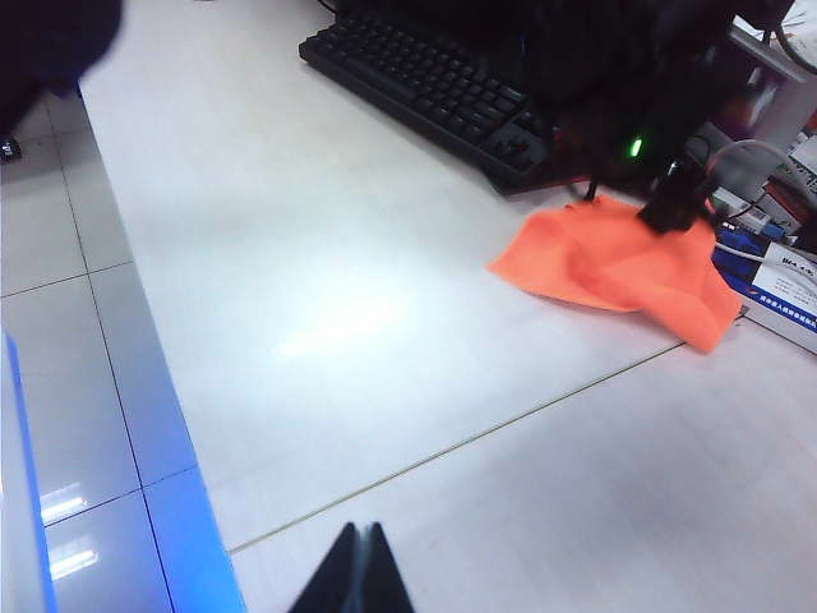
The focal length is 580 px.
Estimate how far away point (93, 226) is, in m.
1.679
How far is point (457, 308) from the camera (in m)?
0.536
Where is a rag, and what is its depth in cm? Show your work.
Position in the image: (613, 262)
Edge pixels: (522, 226), (738, 298)
Size in pixels = √((738 − 522)² + (298 − 226)²) = 228 px
Real size ≈ 21.1 cm
Distance from the camera = focal length × real size ÷ size in pixels = 580 × 21.1 ÷ 228 = 53.7 cm
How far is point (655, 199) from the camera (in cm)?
44.8
